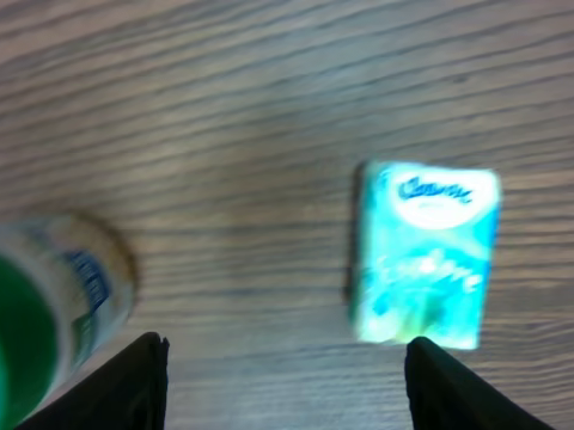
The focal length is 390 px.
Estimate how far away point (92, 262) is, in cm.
15.3
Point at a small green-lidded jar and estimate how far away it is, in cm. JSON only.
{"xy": [25, 286], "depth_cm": 11.7}
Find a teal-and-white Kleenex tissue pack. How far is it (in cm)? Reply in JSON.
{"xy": [428, 214], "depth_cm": 15.1}
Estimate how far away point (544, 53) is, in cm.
16.8
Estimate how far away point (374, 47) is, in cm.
16.8
